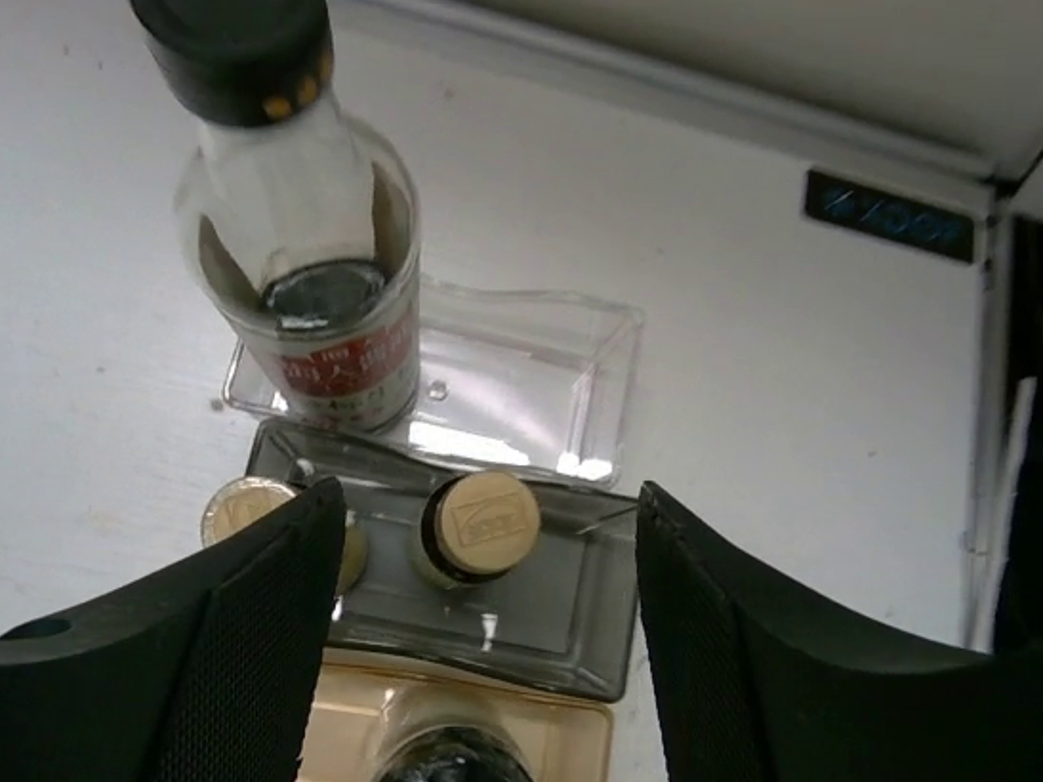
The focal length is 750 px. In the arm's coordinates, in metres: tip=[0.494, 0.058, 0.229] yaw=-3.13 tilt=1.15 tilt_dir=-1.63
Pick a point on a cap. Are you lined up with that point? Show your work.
Cap: at (233, 18)
Spot straight below the gripper: (465, 528)
Error right in the image ≈ -0.047 m
Error up in the image ≈ 0.070 m
Image right, in the arm's axes = (cos(yaw), sin(yaw)) = (cos(-3.13), sin(-3.13)) = (-1.000, -0.012)
Image up, in the arm's axes = (-sin(yaw), cos(yaw)) = (0.012, -1.000)
Move = error right × image right + error up × image up = -0.047 × (-1.000, -0.012) + 0.070 × (0.012, -1.000) = (0.048, -0.069) m
Goal = tip + move = (0.494, 0.058) + (0.048, -0.069) = (0.542, -0.011) m
Length of the move = √(0.048² + (-0.069)²) = 0.084 m
Lined up (within 0.02 m)? 0.084 ≥ 0.02, so no
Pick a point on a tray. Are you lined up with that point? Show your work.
Tray: at (525, 370)
Spot straight below the gripper: (465, 528)
Error right in the image ≈ 0.040 m
Error up in the image ≈ 0.097 m
Image right, in the arm's axes = (cos(yaw), sin(yaw)) = (cos(-3.13), sin(-3.13)) = (-1.000, -0.012)
Image up, in the arm's axes = (-sin(yaw), cos(yaw)) = (0.012, -1.000)
Move = error right × image right + error up × image up = 0.040 × (-1.000, -0.012) + 0.097 × (0.012, -1.000) = (-0.039, -0.097) m
Goal = tip + move = (0.494, 0.058) + (-0.039, -0.097) = (0.455, -0.039) m
Length of the move = √((-0.039)² + (-0.097)²) = 0.105 m
Lined up (within 0.02 m)? 0.105 ≥ 0.02, so no
